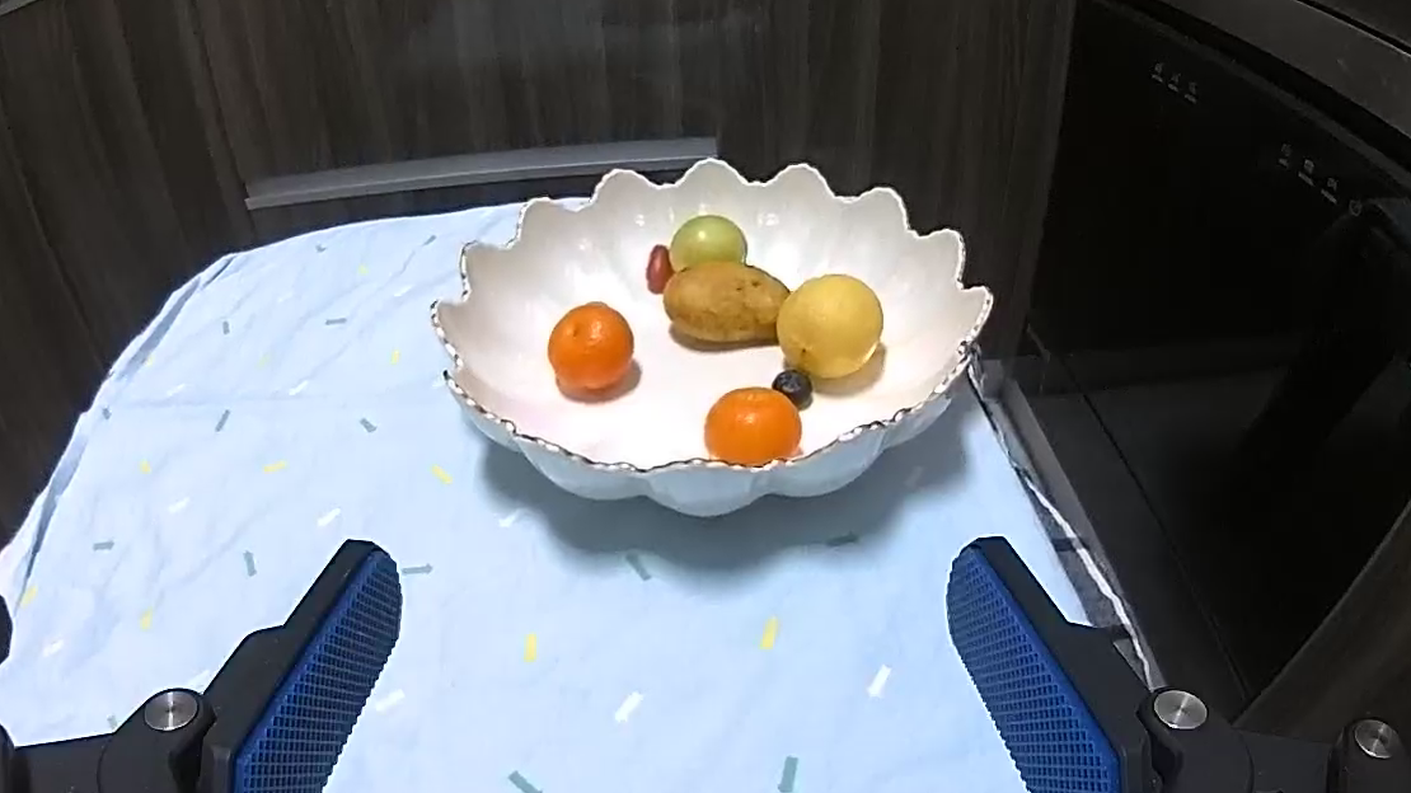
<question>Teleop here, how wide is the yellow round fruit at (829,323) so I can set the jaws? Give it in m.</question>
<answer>0.057 meters</answer>
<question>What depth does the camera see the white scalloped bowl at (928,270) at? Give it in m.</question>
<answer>0.427 meters</answer>
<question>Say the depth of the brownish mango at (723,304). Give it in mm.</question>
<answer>438 millimeters</answer>
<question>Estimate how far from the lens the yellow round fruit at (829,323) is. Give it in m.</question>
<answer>0.395 meters</answer>
